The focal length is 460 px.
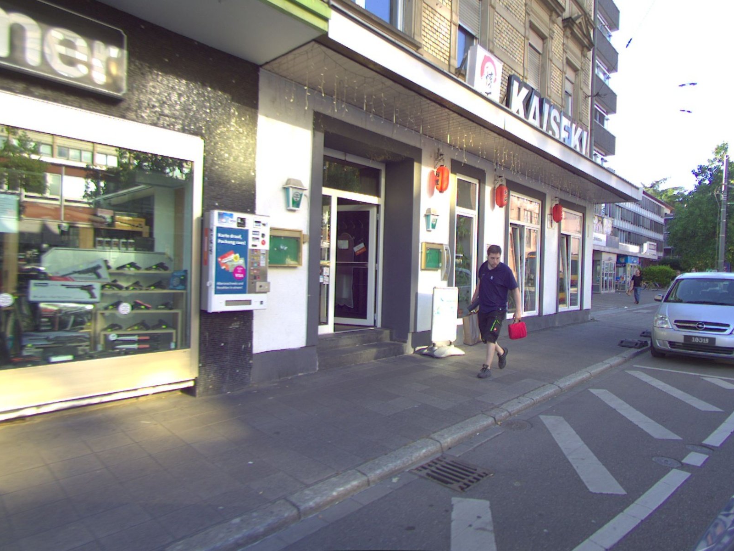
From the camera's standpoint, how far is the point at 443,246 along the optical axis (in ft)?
26.3

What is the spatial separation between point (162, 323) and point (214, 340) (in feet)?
3.21

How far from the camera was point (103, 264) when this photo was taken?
477cm

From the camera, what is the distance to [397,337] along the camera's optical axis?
779 cm

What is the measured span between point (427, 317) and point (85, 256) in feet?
16.9

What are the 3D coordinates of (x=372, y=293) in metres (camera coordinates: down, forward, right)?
(0.31, 8.06, 0.10)

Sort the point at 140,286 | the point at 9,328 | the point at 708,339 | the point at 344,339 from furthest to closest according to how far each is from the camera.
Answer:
the point at 708,339 > the point at 344,339 > the point at 140,286 > the point at 9,328

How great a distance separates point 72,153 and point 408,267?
4.85 meters

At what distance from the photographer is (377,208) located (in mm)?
8112

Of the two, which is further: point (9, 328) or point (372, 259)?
point (372, 259)

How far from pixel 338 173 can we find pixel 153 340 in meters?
4.88

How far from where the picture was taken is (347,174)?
8.84 meters

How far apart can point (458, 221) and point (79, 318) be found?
6.94m

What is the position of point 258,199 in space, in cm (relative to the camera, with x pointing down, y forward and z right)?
(-88, 553, -131)

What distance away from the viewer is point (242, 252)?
16.3ft

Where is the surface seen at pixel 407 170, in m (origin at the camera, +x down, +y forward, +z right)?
(-1.71, 7.68, 0.69)

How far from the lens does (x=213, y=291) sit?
4.78m

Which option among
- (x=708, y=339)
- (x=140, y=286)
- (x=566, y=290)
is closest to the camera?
(x=140, y=286)

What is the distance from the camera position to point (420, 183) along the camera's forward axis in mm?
7679

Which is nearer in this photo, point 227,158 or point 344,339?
point 227,158

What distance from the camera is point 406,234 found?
7701mm

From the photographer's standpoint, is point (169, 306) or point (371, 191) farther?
point (371, 191)

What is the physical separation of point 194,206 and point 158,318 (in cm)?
134
